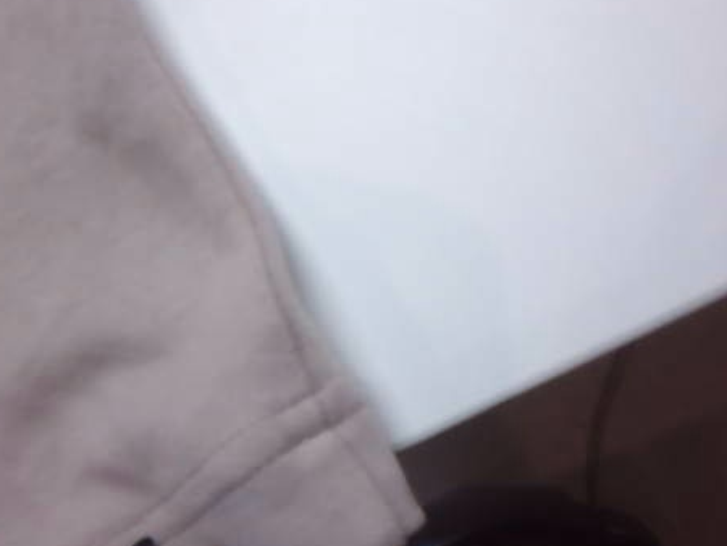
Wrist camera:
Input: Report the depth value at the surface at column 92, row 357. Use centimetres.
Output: 13.9 cm
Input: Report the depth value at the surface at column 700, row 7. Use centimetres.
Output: 10.1 cm
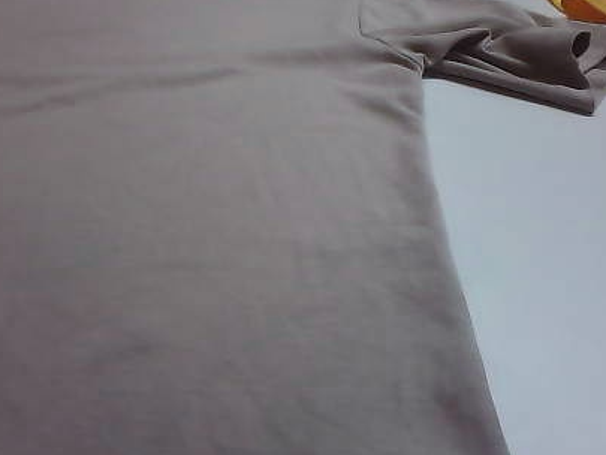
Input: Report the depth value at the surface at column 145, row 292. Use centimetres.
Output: 29.2 cm
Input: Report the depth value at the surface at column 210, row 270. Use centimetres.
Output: 30.6 cm
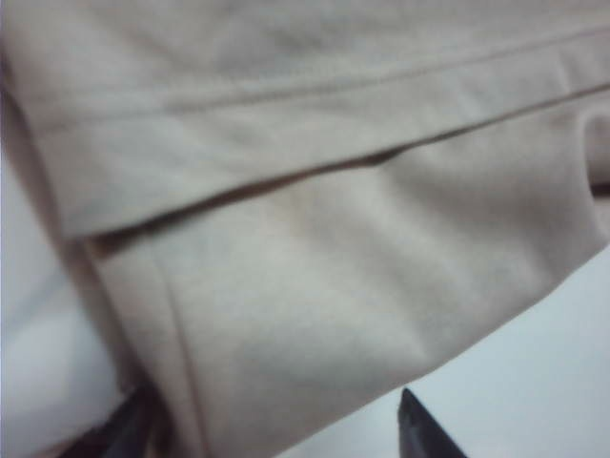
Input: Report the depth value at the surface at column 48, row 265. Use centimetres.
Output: 9.9 cm
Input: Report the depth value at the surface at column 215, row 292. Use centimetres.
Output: 11.1 cm
